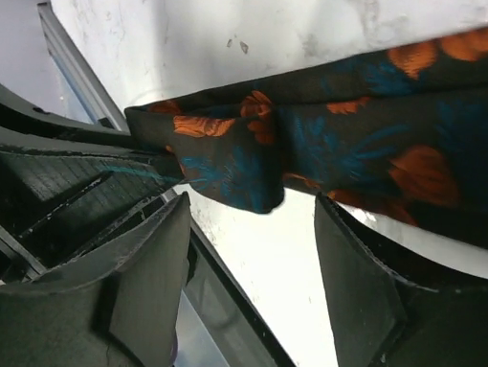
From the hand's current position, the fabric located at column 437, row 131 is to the right.
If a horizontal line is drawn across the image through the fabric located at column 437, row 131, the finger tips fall below it.
